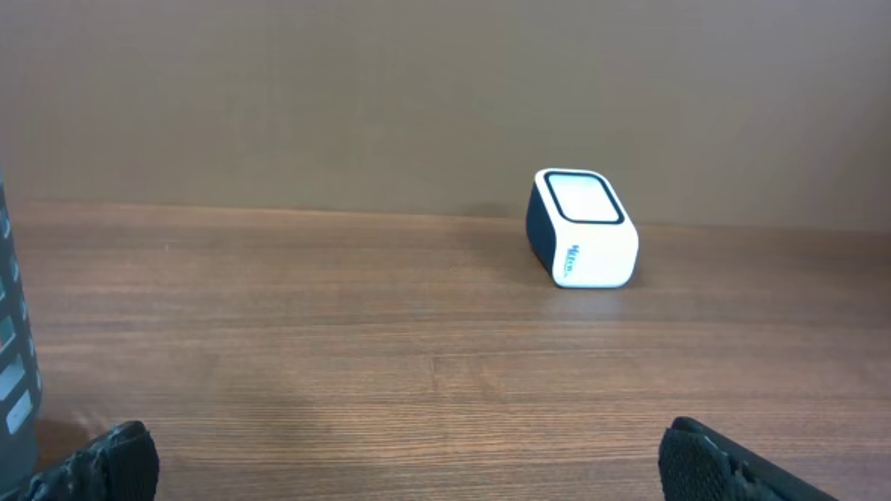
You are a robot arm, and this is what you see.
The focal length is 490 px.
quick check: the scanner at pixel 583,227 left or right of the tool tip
right
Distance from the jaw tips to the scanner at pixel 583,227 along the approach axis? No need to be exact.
approx. 0.39 m
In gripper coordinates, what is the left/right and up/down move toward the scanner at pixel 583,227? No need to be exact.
0.17 m to the right and 0.10 m down
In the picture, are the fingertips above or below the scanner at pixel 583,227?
below
